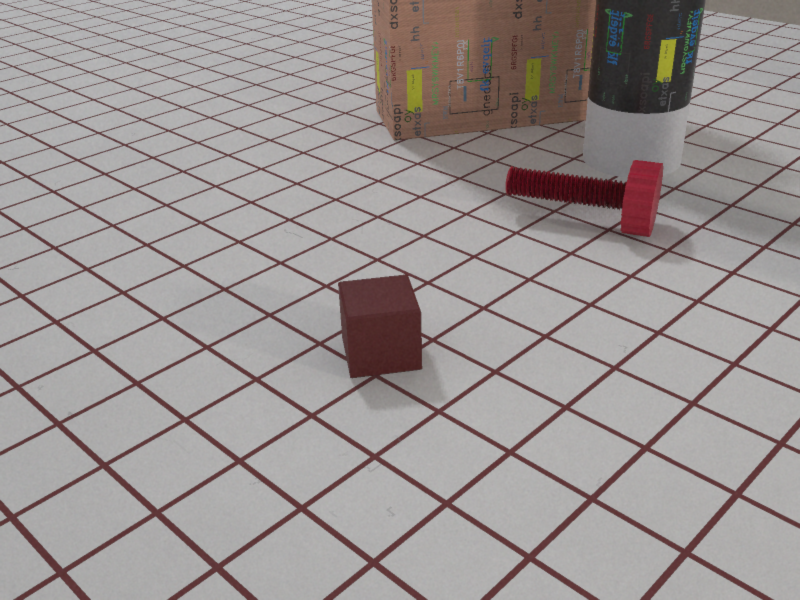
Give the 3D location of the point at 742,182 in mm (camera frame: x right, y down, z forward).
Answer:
(201, -69, 510)

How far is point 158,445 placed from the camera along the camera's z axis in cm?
32.5

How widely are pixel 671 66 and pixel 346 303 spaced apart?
256mm

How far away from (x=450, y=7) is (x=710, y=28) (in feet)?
1.205

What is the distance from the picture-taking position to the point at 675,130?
509mm

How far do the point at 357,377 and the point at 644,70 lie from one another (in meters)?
0.257

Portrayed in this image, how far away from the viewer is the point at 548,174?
46.5 cm

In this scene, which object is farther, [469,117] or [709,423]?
[469,117]

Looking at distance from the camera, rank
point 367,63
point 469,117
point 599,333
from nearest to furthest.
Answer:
point 599,333, point 469,117, point 367,63

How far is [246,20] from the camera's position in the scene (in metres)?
0.875

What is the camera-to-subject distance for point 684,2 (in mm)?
468

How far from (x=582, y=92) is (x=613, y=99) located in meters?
0.094

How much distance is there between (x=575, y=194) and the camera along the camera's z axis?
0.457 metres

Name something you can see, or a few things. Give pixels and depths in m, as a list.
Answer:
- cube (380, 326): 0.345 m

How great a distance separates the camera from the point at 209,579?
0.270 meters

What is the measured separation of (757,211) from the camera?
1.565ft

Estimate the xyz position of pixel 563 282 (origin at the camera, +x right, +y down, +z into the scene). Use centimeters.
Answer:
(7.9, -0.8, 41.8)
